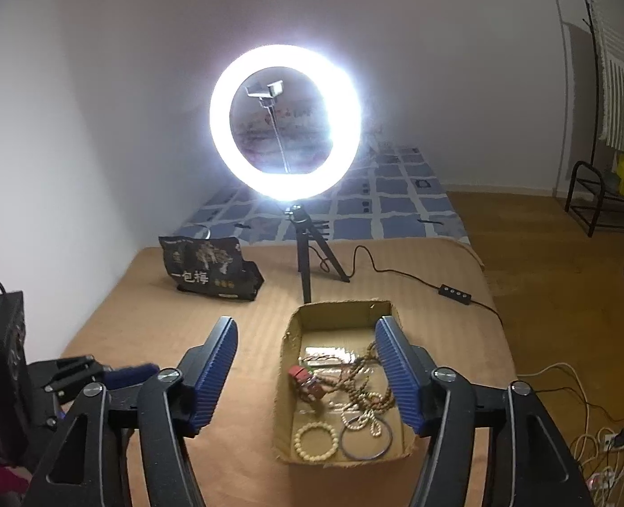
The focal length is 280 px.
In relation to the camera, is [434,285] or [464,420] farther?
[434,285]

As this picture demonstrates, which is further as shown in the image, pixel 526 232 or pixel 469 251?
pixel 526 232

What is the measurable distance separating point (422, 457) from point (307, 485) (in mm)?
153

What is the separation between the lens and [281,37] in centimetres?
118.3

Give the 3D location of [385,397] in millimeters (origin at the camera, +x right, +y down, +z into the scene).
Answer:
(105, 205, 343)

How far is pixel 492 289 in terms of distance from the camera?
0.91 m

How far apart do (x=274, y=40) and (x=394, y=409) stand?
5.531 ft

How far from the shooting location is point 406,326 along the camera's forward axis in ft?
1.50

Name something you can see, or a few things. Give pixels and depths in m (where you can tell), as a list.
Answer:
- box [339,310]: 0.451 m
- red strap [305,379]: 0.338 m
- pale bracelet [316,442]
- lit ring light [285,122]

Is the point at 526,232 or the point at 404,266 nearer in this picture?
the point at 404,266

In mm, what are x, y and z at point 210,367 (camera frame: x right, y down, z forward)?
(-35, 39, 84)

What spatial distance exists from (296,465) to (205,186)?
1148 mm

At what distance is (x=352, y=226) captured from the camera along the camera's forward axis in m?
0.79

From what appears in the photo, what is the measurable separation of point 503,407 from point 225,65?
165.5 cm

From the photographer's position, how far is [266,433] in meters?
0.33

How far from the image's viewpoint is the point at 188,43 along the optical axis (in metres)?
0.87

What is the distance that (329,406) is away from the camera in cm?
35.1

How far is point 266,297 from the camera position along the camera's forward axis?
57.1cm
